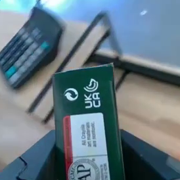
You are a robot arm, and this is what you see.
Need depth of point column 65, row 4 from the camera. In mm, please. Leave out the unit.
2221
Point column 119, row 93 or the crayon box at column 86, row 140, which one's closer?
crayon box at column 86, row 140
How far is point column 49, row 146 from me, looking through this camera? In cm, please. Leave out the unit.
8.1
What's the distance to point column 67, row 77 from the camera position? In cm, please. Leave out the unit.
8.8
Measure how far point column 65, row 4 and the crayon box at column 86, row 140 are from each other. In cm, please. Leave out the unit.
233.4
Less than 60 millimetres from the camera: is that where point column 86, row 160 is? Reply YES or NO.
NO.
